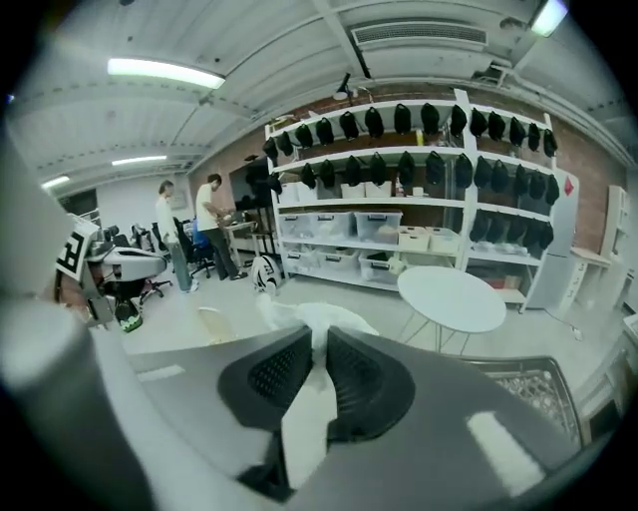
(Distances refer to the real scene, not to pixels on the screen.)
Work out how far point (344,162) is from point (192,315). 2.37 meters
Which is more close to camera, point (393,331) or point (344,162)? point (393,331)
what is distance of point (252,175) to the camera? 2.01 meters
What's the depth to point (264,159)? 1.81 meters
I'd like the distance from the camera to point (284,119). 1.32 meters
